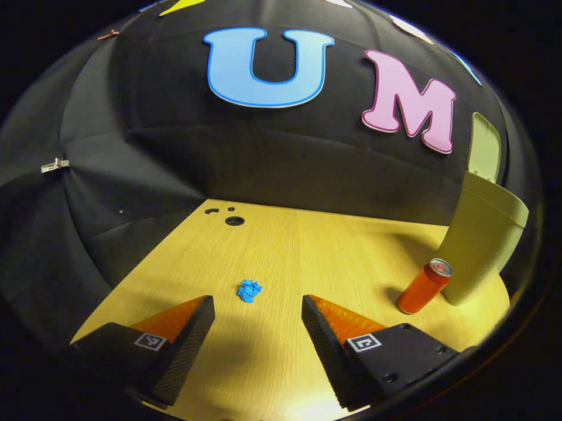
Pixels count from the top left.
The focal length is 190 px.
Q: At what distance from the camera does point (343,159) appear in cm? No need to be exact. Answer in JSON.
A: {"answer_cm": 50}
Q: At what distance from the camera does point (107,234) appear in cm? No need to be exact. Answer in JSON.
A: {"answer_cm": 42}
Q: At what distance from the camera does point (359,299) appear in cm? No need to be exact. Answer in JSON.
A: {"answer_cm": 30}
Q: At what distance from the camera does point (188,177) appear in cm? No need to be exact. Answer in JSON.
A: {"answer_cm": 55}
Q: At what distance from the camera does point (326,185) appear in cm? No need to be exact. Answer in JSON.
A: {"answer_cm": 55}
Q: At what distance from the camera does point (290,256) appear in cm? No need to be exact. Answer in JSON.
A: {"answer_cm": 41}
